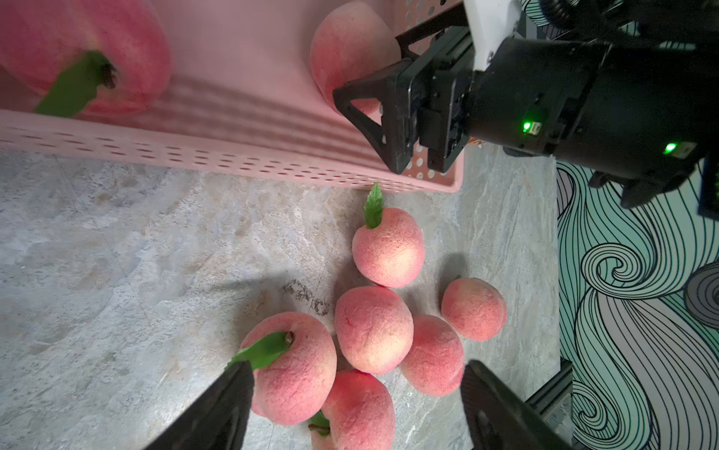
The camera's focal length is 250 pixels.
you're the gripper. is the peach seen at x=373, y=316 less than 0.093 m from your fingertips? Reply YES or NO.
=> NO
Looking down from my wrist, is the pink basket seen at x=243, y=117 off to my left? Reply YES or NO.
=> YES
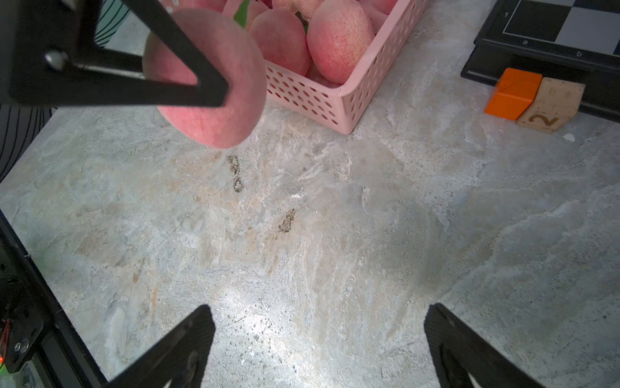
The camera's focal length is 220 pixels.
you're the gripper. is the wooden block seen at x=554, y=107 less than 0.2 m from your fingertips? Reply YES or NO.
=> NO
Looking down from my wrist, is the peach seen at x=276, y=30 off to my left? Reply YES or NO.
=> YES
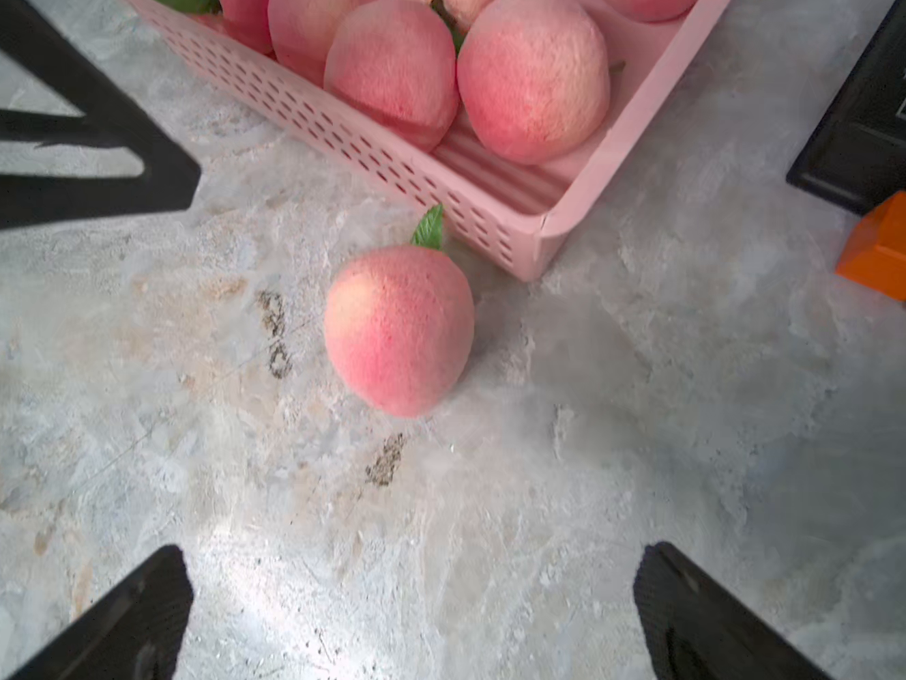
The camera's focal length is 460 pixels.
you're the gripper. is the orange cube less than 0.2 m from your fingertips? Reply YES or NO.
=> NO
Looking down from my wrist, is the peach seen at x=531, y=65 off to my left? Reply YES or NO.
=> NO
